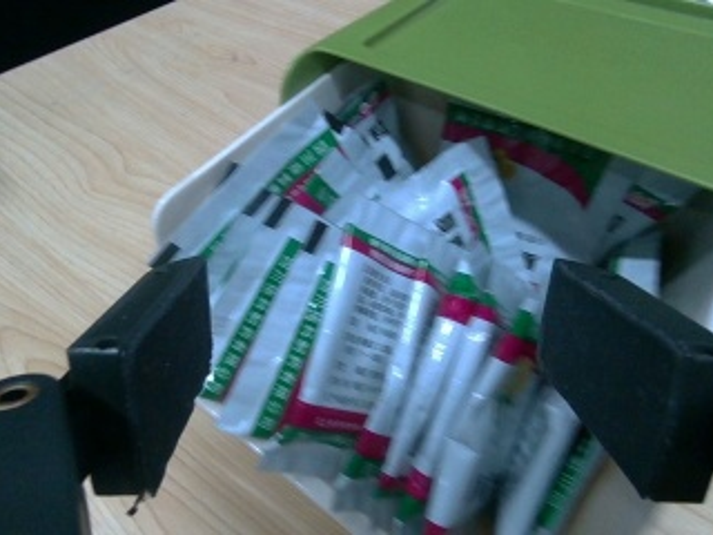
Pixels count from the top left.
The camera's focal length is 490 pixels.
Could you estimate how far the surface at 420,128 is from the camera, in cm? 19.6 centimetres.
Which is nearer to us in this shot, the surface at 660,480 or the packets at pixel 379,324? The surface at 660,480, I think.
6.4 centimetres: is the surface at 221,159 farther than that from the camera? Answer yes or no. yes
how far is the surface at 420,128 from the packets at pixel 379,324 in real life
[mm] Approximately 89 millimetres.
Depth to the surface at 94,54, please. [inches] 16.8 inches.
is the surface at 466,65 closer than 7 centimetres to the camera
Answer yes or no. no
